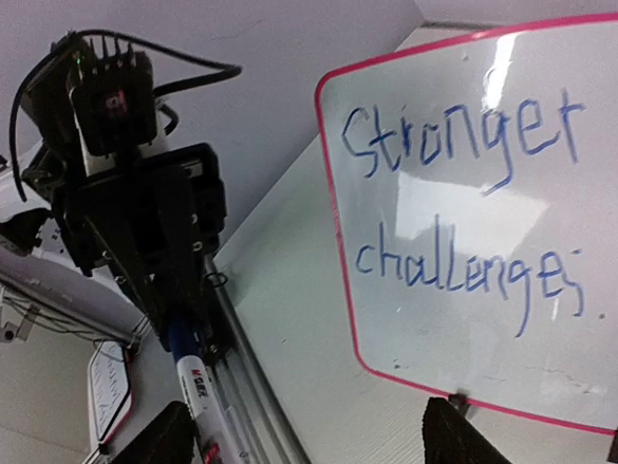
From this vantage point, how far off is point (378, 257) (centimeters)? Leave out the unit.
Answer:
31.6
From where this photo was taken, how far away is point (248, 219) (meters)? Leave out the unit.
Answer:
0.770
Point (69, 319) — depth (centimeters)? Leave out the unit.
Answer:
70.7
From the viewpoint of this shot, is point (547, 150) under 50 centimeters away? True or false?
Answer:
True
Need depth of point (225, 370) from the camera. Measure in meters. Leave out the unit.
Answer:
0.559
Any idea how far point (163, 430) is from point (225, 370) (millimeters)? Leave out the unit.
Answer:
531
